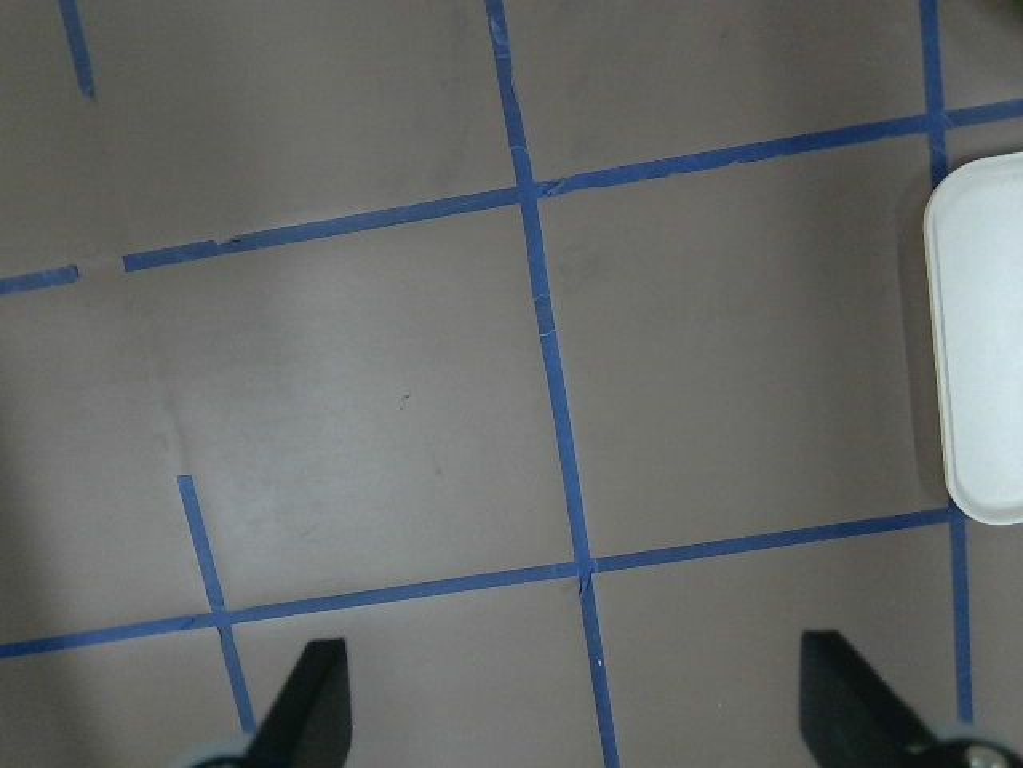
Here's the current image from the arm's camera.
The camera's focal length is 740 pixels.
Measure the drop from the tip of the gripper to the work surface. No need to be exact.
The drop is 306 millimeters.

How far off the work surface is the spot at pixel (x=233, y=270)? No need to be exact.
It's 0 millimeters up.

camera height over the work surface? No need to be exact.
It's 452 millimeters up.

